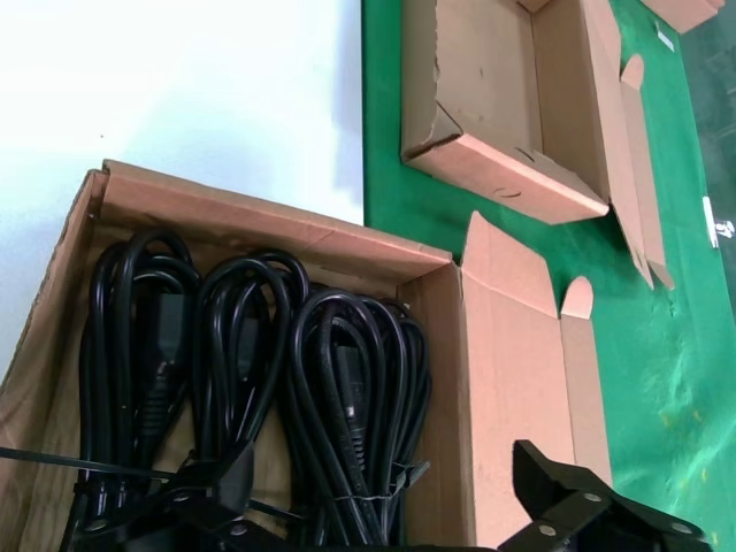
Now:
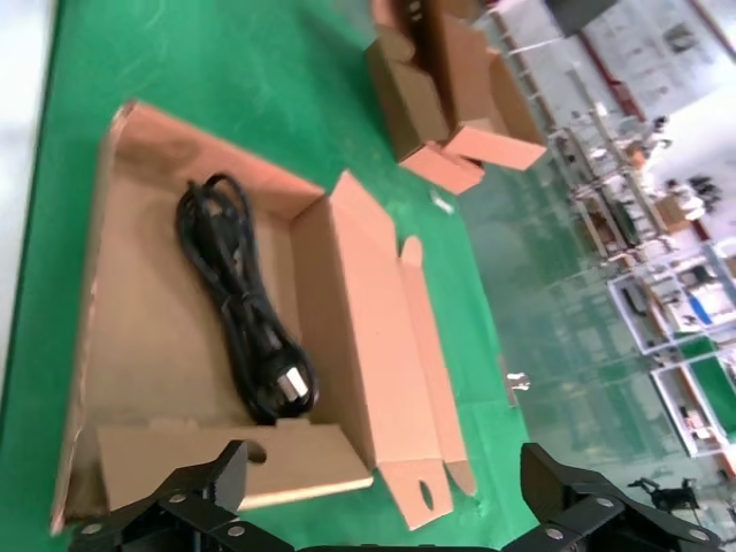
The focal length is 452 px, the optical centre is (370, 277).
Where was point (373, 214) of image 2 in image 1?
[608, 18]
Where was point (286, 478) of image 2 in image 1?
[551, 174]
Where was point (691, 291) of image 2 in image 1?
out of view
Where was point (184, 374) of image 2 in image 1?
[463, 103]
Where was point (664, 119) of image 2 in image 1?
out of view
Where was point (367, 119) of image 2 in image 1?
out of view
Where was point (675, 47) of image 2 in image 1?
out of view
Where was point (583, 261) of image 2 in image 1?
out of view
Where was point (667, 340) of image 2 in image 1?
out of view
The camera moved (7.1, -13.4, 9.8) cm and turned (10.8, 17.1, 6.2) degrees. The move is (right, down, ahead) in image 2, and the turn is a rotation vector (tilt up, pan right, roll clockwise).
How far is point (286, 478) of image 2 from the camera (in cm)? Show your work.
In image 1: (551, 174)
Lens distortion: small
With the camera's turn undone = (551, 174) rotated by (-10.8, -17.1, -6.2) degrees = (398, 255)
Disparity in y = 255 - 478 = -223 px
Pixels from centre = 255 - 277 = -22 px
Depth = (focal length * move down - pixels from centre * move ahead) / disparity = (452 * (-13.4) - (-22) * 9.8) / (-223) = (-6056.8 - (-215.6)) / (-223) = -5841.2 / (-223) = 26.2 cm
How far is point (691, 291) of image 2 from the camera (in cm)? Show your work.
In image 1: out of view, so can't triangulate
Depth by eye ≈ 419.1 cm
